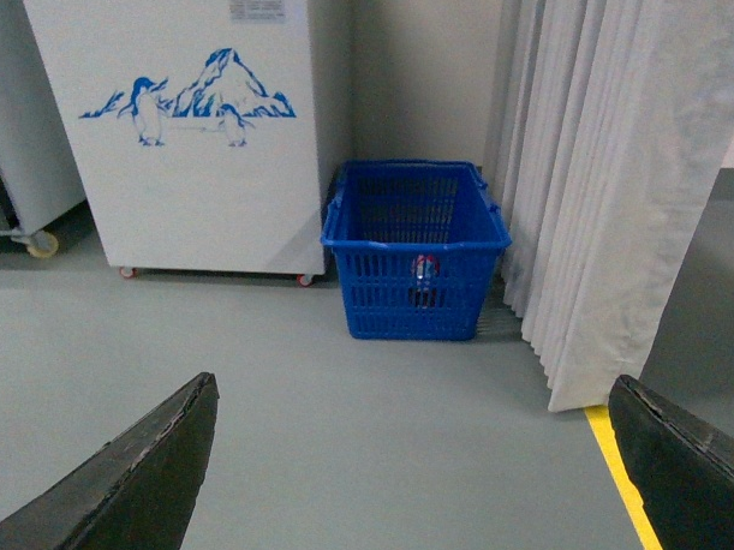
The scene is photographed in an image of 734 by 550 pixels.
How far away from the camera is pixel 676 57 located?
20.01 inches

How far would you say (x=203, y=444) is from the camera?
0.093 meters

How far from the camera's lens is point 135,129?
35.28 inches

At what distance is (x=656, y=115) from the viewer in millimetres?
535

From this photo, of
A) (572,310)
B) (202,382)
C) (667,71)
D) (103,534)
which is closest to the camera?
(103,534)

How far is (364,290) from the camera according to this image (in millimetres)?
877

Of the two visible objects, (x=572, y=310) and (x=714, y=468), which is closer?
(x=714, y=468)

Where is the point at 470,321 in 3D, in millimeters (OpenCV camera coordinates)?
(196, 88, 906)

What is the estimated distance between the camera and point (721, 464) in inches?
2.83

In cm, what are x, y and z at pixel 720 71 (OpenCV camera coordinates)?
(37.5, -21.6, 50.4)

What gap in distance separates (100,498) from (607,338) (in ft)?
2.389

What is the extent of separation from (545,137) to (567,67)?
0.373 ft

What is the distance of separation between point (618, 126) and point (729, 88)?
109 mm

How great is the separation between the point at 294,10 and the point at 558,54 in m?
0.424

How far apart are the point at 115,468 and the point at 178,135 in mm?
930

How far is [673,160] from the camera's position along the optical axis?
555mm

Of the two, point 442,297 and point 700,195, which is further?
point 442,297

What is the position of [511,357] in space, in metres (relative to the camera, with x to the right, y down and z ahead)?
(0.273, 0.156, 0.899)

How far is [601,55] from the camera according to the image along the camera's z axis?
60.6cm

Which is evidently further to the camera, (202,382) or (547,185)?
(547,185)

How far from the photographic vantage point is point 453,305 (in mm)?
889

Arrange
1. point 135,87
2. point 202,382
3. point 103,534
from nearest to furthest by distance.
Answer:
point 103,534, point 202,382, point 135,87

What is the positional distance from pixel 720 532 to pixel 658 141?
58.6cm
